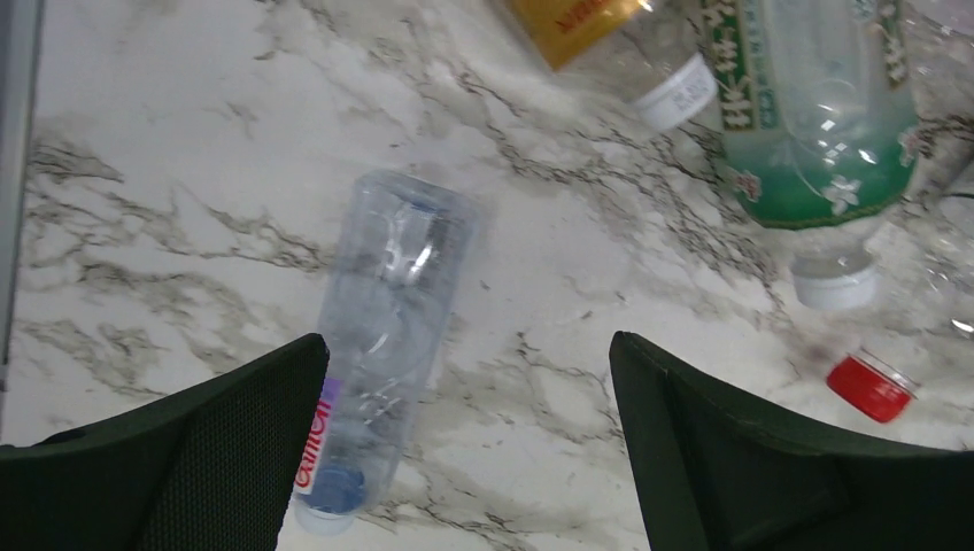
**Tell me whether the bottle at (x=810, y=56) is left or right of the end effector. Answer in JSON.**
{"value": "right"}

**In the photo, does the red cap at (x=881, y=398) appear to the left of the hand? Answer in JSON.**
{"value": false}

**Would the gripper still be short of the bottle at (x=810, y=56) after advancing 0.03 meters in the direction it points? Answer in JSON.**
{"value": true}

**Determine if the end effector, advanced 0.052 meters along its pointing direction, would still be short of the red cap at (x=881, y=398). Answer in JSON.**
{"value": false}

